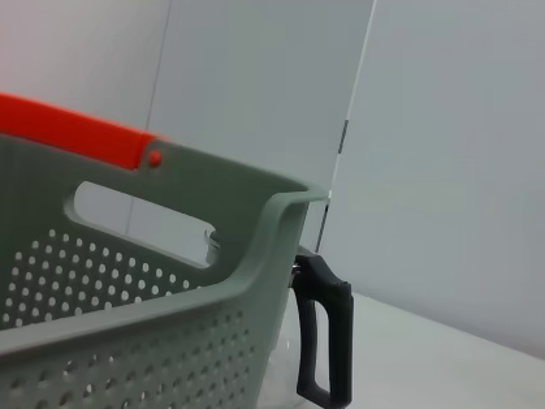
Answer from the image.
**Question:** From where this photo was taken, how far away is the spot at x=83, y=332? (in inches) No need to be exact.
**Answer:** Close to 9 in.

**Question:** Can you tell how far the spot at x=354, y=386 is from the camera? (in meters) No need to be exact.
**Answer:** It's about 0.67 m away.

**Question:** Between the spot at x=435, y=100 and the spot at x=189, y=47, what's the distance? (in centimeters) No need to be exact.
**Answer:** Just about 36 cm.

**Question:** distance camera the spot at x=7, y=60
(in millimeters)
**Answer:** I'd estimate 523 mm.

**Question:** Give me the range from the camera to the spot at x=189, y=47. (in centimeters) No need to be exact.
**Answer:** 68 cm or so.

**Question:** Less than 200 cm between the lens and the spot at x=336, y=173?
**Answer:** Yep

